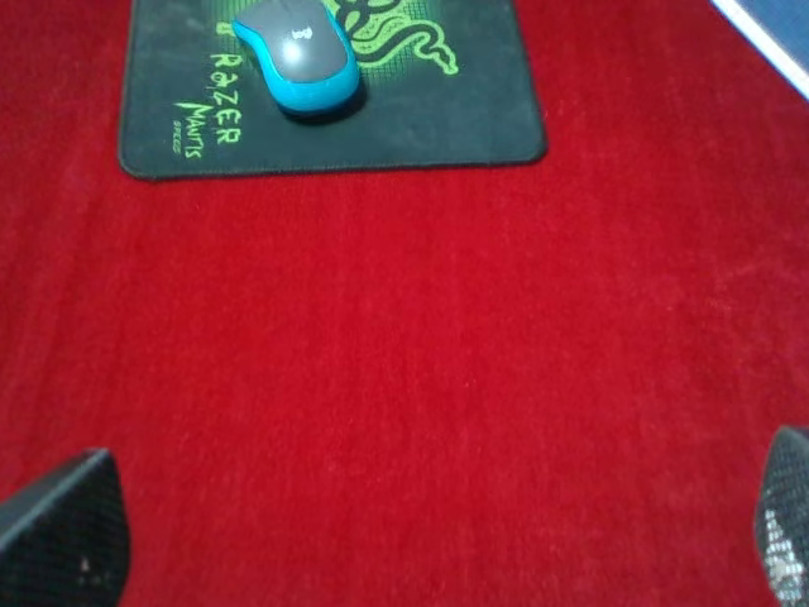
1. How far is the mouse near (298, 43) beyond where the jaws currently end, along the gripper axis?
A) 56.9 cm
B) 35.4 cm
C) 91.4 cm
B
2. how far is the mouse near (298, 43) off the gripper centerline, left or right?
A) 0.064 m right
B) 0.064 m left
B
